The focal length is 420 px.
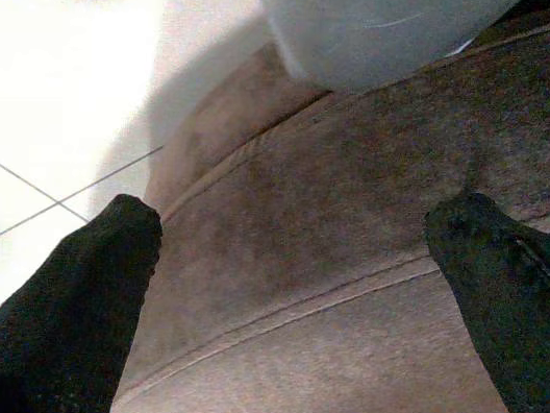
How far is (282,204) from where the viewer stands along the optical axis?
0.283 metres

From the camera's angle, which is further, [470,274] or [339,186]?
[339,186]

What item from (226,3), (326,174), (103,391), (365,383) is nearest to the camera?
(103,391)

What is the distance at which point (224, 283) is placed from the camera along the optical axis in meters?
0.281

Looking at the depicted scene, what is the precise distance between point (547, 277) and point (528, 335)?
0.011 metres

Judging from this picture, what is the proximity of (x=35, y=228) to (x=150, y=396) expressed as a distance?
0.561 metres

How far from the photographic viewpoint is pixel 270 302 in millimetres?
253

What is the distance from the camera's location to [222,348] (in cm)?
26.7

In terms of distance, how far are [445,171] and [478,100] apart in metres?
0.049

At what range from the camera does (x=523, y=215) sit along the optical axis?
0.201 metres

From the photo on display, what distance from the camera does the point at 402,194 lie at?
23.6 cm

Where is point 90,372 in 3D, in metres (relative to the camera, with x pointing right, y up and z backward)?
(-0.029, -0.026, -0.067)

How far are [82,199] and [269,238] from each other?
52.8 centimetres

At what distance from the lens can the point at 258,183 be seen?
1.024ft

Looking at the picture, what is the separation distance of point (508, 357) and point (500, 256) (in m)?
0.018

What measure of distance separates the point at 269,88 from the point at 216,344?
0.785 feet

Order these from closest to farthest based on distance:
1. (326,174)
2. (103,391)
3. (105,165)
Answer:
1. (103,391)
2. (326,174)
3. (105,165)

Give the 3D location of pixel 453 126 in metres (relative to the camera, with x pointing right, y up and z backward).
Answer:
(0.102, 0.046, -0.241)

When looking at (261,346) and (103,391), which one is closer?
(103,391)

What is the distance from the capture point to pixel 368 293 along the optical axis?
8.79 inches

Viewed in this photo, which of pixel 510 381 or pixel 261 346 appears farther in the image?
pixel 261 346

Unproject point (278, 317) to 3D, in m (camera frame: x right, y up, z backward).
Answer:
(0.002, -0.064, -0.246)

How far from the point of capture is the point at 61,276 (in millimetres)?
67
